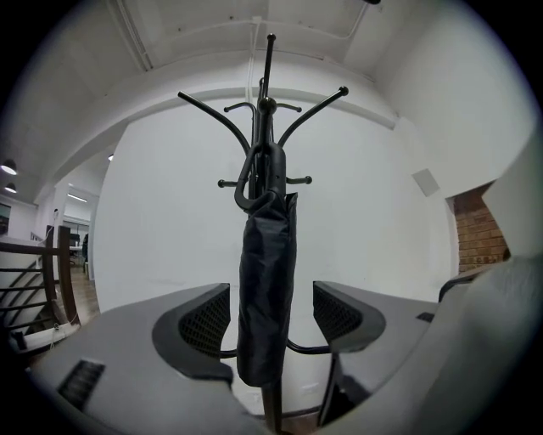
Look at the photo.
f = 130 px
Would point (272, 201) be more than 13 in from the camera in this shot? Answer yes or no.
No.
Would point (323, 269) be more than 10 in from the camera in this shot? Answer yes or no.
Yes.
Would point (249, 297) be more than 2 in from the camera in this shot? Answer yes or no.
Yes.
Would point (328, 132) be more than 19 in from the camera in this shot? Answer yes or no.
Yes.
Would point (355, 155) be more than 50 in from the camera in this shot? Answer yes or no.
No.
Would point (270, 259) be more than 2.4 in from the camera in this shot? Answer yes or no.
Yes.
